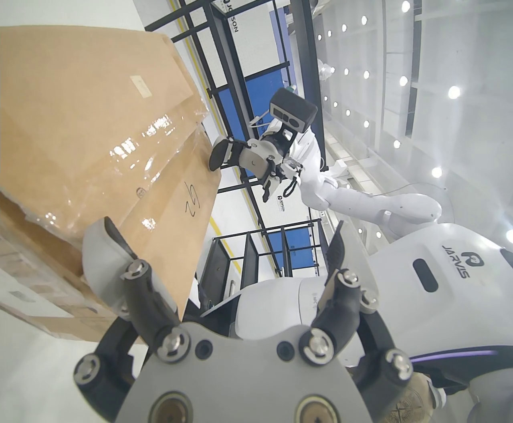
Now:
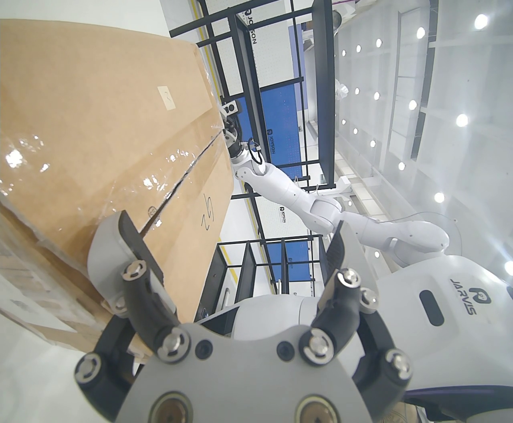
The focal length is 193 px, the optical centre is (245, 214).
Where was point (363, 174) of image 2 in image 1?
[359, 155]
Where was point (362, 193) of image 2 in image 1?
[359, 175]
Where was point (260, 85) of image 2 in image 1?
[245, 73]
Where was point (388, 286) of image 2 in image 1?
[382, 258]
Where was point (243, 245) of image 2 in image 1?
[244, 236]
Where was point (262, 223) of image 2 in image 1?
[261, 214]
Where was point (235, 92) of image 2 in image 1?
[221, 83]
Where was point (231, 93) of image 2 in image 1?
[217, 85]
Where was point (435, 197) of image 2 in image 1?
[432, 172]
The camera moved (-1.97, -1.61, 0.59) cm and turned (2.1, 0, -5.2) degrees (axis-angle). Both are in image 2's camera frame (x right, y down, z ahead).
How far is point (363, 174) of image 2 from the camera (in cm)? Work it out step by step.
In image 1: (359, 155)
Lens distortion: small
Without the rotation = (359, 155) rotated by (-2.1, 0, 5.2) degrees = (362, 173)
Shift in x = 362 - 363 = -1 px, too small to triangulate
Estimated depth ~ 538.2 cm
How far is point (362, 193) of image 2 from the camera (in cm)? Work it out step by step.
In image 1: (359, 175)
Lens distortion: small
Without the rotation = (359, 175) rotated by (-2.1, 0, 5.2) degrees = (361, 193)
Shift in x = 361 - 362 = -1 px, too small to triangulate
Estimated depth ~ 513.9 cm
